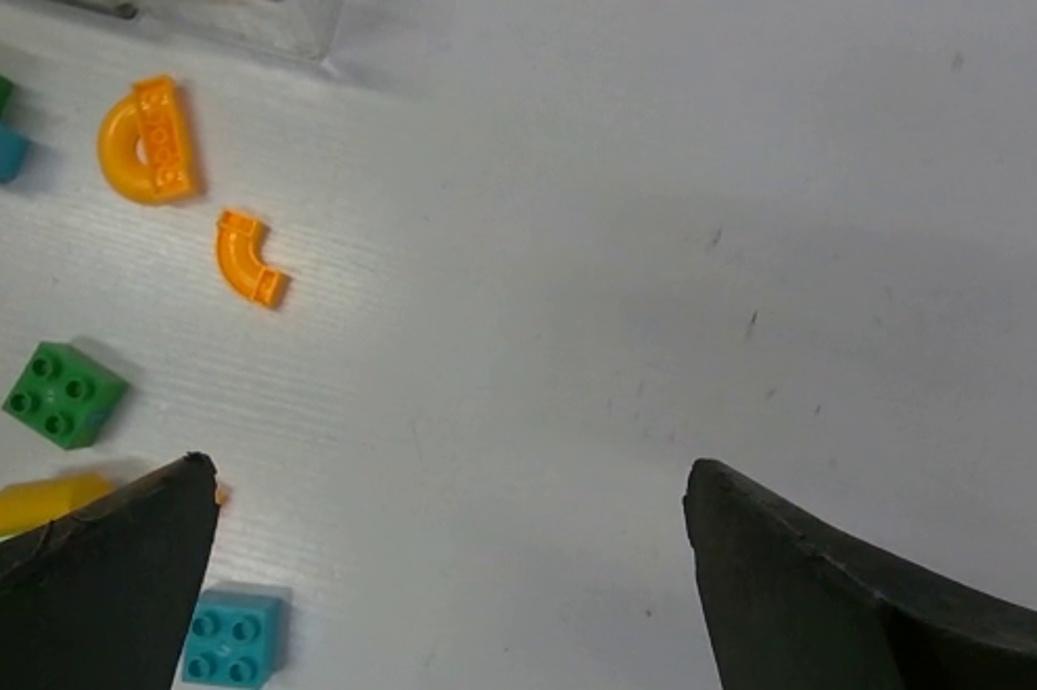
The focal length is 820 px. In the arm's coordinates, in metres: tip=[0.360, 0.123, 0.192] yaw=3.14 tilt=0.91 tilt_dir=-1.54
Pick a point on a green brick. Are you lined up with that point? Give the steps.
Green brick: at (67, 396)
Spot straight below the gripper: (489, 438)
Offset right in the image ≈ -0.161 m
Offset up in the image ≈ 0.017 m
Image right, in the arm's axes = (cos(yaw), sin(yaw)) = (cos(3.14), sin(3.14)) = (-1.000, 0.002)
Image up, in the arm's axes = (-sin(yaw), cos(yaw)) = (-0.002, -1.000)
Move = offset right × image right + offset up × image up = -0.161 × (-1.000, 0.002) + 0.017 × (-0.002, -1.000) = (0.161, -0.017) m
Target = tip + move = (0.360, 0.123) + (0.161, -0.017) = (0.521, 0.106) m
Distance to move = √(0.161² + (-0.017)²) = 0.162 m
Lined up (within 0.02 m)? 0.162 ≥ 0.02, so no
